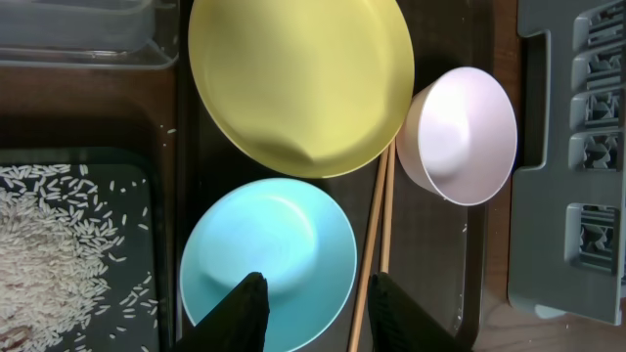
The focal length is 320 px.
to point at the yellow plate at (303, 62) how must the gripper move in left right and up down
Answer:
left: 9 millimetres; up: 42 millimetres
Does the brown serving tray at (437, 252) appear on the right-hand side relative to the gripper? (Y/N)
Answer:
Y
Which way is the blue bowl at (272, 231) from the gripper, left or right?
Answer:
left
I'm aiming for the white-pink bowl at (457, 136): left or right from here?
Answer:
right
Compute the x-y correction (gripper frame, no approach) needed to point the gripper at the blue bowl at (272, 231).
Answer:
left: 33 millimetres; down: 77 millimetres
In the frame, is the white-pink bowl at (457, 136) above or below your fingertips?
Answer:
above
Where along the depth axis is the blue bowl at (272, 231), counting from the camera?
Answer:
about 250 millimetres
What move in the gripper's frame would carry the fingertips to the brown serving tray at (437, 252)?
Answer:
right: 126 millimetres; down: 142 millimetres; forward: 188 millimetres
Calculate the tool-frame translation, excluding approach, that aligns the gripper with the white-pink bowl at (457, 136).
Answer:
right: 144 millimetres; down: 33 millimetres
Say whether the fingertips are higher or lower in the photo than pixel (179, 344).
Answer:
higher
